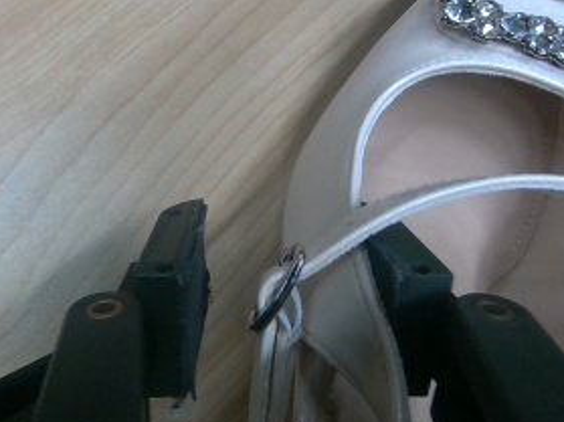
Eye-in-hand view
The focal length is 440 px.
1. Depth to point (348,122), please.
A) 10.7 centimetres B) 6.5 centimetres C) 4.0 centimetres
A
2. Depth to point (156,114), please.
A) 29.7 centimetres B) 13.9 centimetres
B
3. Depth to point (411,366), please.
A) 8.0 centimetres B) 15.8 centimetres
A
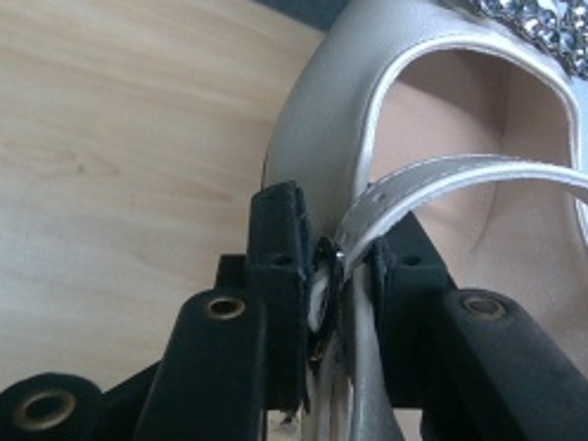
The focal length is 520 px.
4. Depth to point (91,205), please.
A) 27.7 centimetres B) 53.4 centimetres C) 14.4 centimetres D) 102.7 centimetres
A
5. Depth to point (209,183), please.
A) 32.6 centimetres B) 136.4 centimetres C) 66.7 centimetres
A
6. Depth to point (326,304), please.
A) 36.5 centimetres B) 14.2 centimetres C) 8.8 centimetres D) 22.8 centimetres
C
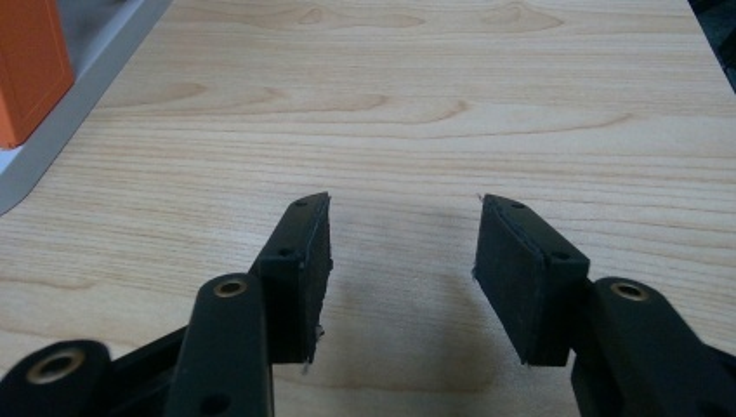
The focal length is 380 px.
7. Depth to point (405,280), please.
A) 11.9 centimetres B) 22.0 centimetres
A
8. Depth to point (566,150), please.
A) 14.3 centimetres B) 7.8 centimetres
A
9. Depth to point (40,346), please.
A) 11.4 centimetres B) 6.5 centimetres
A
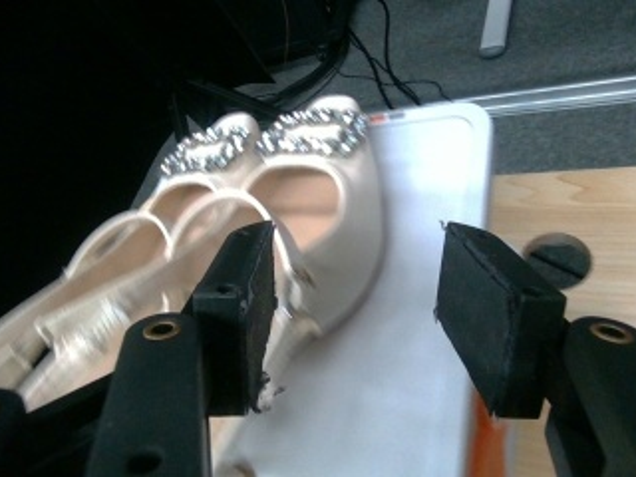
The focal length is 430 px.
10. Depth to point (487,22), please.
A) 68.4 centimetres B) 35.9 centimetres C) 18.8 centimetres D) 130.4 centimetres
D
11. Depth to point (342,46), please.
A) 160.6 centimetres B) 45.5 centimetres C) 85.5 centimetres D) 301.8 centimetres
A
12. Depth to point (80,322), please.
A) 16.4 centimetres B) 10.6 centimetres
A
